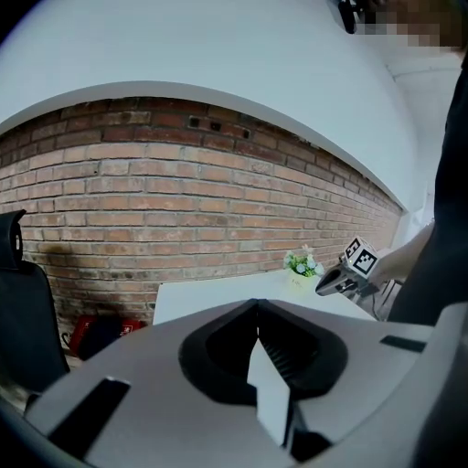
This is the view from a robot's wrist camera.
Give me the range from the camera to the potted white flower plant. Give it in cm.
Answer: 57.0 cm
